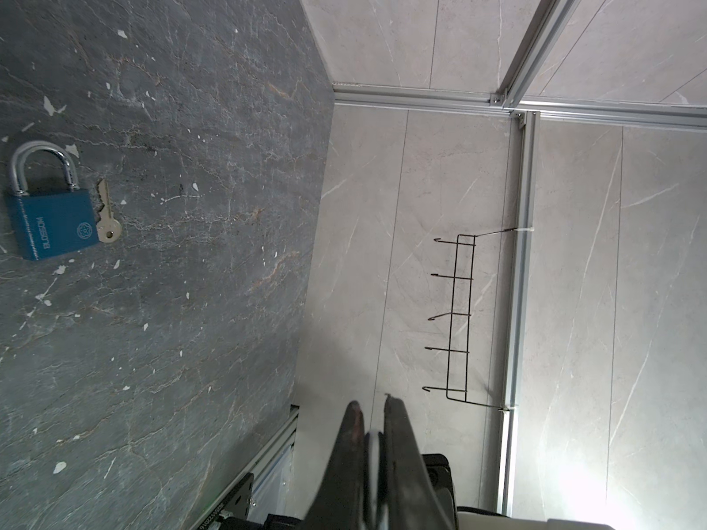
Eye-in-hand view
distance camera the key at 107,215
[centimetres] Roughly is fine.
About 23 centimeters.
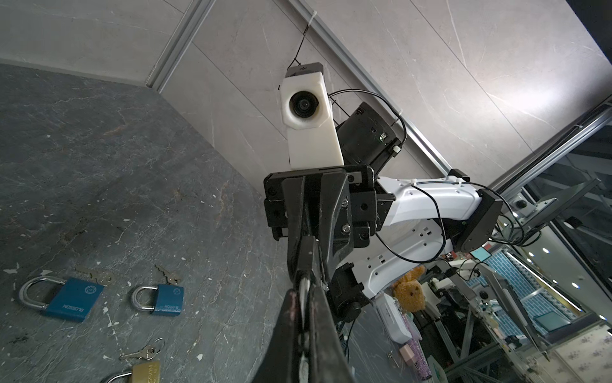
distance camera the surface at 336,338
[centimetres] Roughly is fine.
About 7 centimeters.
